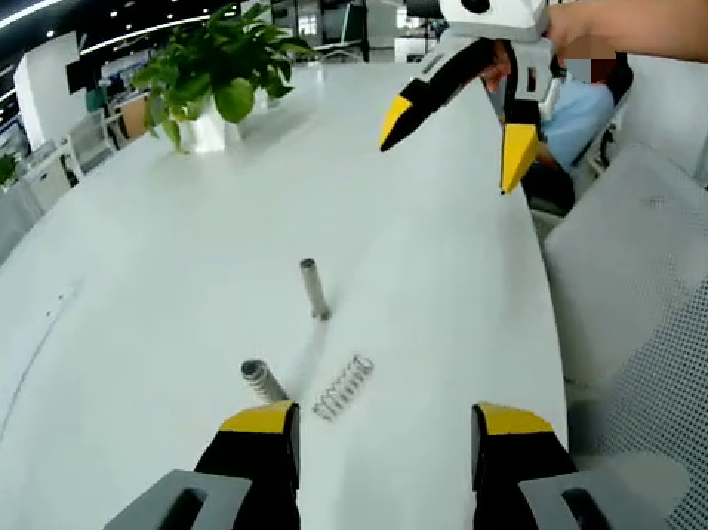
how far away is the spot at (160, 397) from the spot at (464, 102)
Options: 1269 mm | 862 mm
862 mm
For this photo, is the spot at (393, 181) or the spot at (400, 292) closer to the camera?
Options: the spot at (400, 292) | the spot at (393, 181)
the spot at (400, 292)
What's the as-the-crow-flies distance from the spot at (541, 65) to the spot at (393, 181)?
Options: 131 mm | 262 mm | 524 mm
262 mm
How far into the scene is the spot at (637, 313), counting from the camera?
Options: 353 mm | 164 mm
164 mm
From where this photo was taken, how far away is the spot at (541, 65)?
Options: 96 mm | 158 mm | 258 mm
158 mm
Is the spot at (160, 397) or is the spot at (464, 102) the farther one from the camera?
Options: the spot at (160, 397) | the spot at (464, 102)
the spot at (464, 102)
